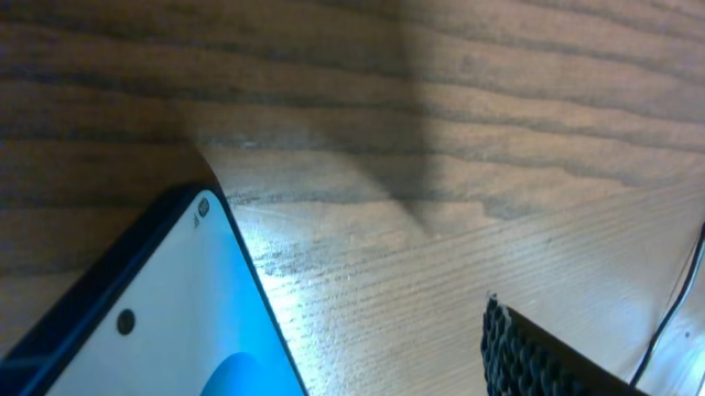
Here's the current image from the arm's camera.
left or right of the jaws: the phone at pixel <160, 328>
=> The phone at pixel <160, 328>? left.
